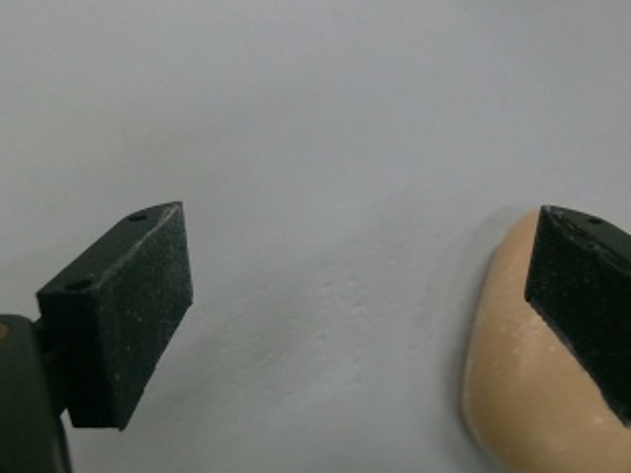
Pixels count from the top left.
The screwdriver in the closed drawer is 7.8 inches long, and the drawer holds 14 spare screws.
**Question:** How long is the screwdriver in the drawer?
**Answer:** The screwdriver is 7.8 inches long.

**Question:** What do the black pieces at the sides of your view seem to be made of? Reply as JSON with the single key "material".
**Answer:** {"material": "plastic or rubber"}

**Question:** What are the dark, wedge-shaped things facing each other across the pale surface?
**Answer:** Your gripper's fingers

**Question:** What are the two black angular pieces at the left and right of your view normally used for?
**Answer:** Gripping and holding objects

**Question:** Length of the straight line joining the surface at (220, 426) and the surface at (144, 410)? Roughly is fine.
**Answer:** I'd say 21 mm.

